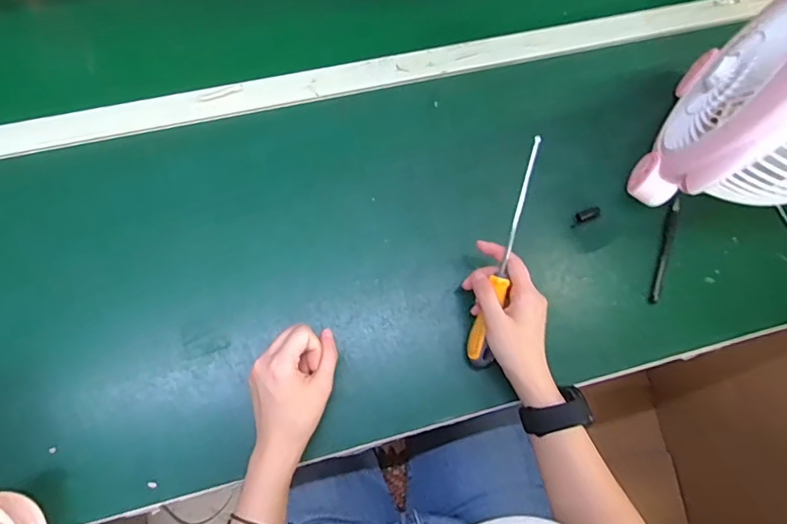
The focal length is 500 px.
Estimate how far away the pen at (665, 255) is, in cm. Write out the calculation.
Edges: (678, 193), (652, 305)
Real size across the line of sight ≈ 13.3 cm
Apparent size = √((678 - 652)² + (305 - 193)²) = 115 px
Distance = focal length · real size / apparent size = 500 · 13.3 / 115 = 57.8 cm
